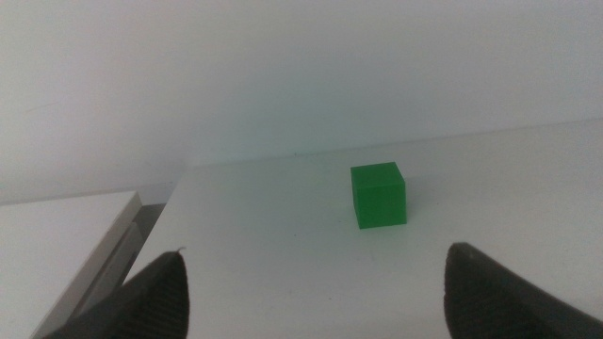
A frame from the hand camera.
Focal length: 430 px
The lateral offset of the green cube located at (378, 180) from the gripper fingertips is 8 centimetres to the right.
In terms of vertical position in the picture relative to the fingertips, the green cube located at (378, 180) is further up.
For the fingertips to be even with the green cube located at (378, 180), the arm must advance 31 centimetres.
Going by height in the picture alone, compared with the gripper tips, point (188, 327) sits lower.
